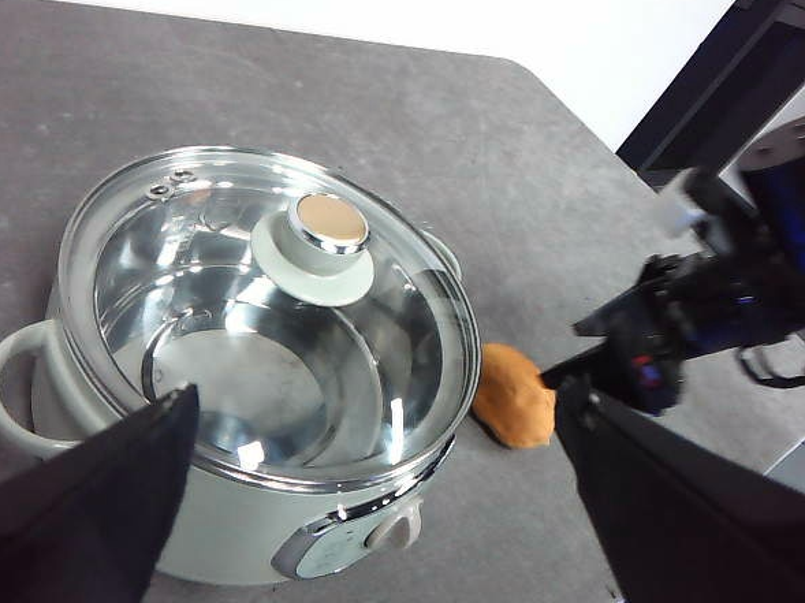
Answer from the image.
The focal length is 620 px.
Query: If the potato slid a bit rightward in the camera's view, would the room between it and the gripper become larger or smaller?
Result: Larger.
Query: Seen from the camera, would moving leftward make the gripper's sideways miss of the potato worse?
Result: Yes.
